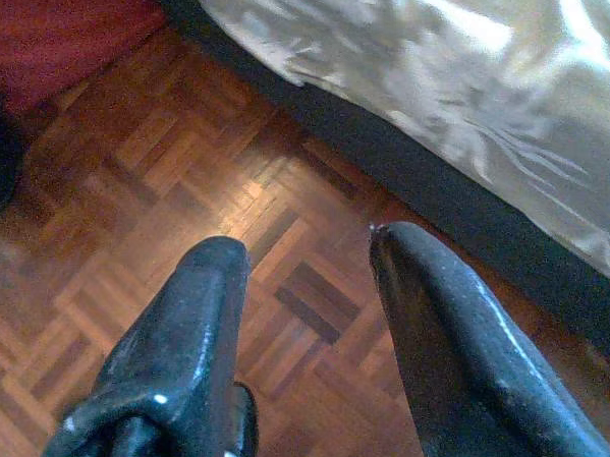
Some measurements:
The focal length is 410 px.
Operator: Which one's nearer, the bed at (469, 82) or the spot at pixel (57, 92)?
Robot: the bed at (469, 82)
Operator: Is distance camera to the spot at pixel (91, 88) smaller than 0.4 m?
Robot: no
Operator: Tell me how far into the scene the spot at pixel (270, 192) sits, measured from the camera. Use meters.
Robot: about 0.713 m
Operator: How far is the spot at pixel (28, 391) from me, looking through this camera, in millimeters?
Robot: about 696 mm
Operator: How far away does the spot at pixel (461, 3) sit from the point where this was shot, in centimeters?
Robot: about 25.0 cm
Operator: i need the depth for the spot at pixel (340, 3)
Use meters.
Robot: about 0.310 m
